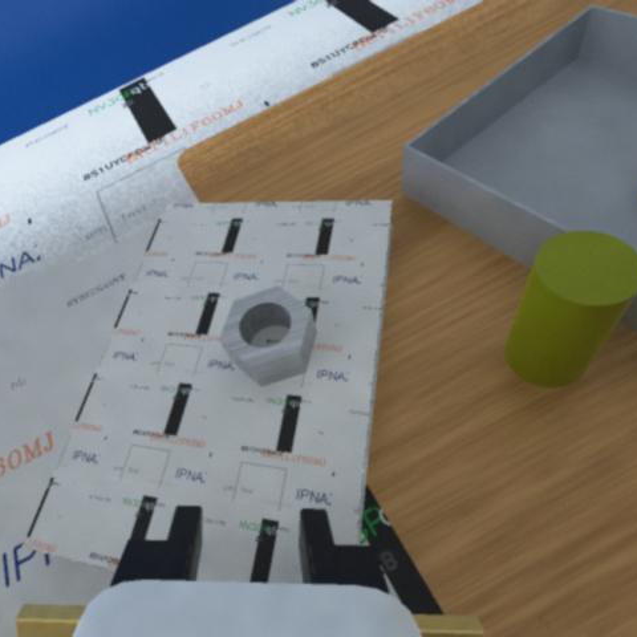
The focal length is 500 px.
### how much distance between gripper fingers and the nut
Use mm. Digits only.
98

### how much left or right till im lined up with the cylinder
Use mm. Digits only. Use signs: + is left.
-112

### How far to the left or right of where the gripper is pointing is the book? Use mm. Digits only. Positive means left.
+18

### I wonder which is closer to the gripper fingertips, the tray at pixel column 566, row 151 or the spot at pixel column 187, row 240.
spot at pixel column 187, row 240

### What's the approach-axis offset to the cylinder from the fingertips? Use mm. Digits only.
10

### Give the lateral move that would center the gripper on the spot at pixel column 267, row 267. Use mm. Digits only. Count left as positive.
-8

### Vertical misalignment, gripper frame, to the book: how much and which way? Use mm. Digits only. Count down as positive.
-21

